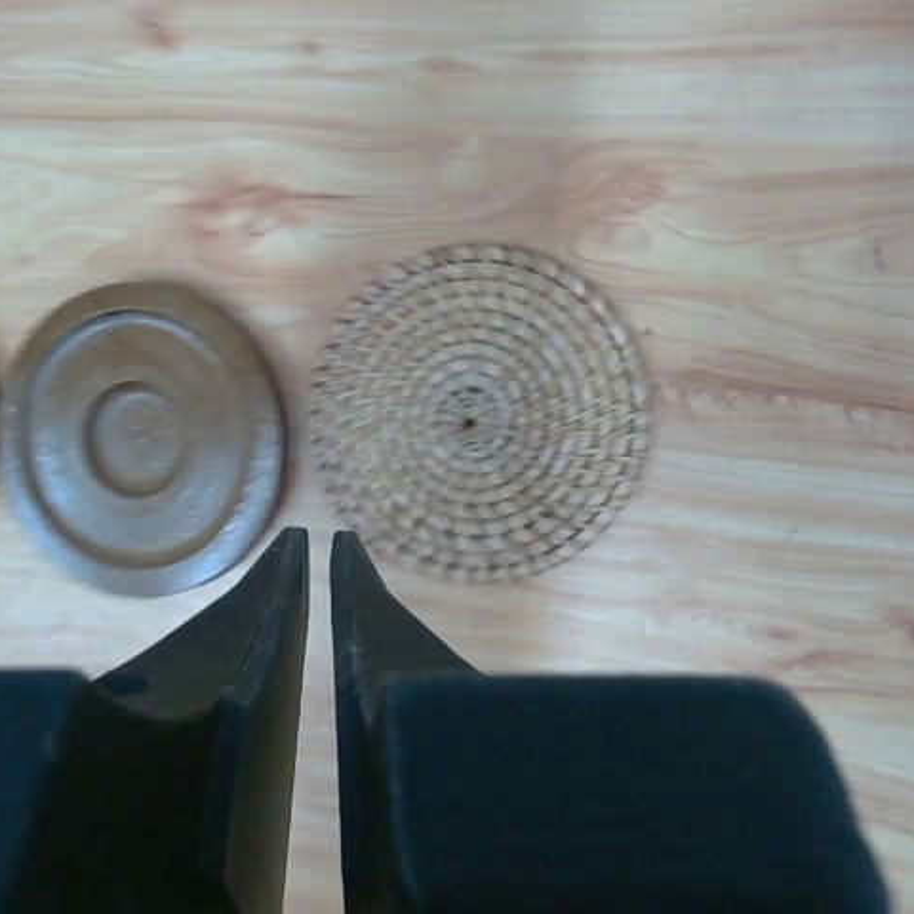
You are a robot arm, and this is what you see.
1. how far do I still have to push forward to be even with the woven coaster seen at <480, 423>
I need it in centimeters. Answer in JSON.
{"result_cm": 7.7}
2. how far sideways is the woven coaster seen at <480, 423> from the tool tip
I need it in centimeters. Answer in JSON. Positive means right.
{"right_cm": 4.7}
